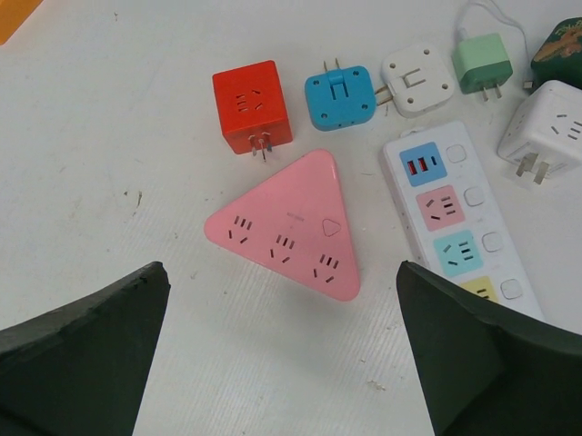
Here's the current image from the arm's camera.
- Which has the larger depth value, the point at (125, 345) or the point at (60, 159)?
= point at (60, 159)
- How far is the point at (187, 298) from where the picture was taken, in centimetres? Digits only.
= 37.9
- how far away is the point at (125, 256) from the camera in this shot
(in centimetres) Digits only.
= 39.1
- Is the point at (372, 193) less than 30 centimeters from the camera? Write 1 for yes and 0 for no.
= 0
